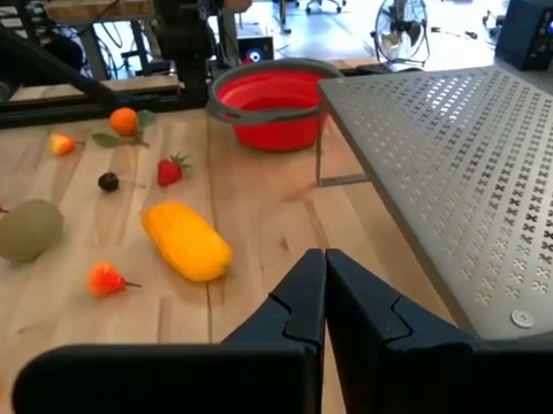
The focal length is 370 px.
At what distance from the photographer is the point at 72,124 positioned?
0.65 meters

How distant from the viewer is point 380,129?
12.39 inches

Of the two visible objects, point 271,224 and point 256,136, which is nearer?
point 271,224

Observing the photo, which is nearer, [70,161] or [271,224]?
[271,224]

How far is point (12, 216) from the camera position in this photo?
391 mm

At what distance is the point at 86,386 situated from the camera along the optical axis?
0.04 meters

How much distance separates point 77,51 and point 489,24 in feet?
12.60

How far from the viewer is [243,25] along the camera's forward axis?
104.22 inches

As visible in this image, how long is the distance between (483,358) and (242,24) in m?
3.00

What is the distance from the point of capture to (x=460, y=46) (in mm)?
3412

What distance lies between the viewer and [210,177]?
0.51m

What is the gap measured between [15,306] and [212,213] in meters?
0.21

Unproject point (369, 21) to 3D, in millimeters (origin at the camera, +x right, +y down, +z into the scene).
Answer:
(1018, -2033, 4025)

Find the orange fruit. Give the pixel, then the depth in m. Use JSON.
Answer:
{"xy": [187, 240], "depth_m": 0.358}

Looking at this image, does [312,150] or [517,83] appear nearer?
[517,83]

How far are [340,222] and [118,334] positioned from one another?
249 mm

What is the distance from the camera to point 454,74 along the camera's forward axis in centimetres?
40.3

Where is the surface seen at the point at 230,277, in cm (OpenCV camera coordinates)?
(-4.4, 7.0, 37.4)
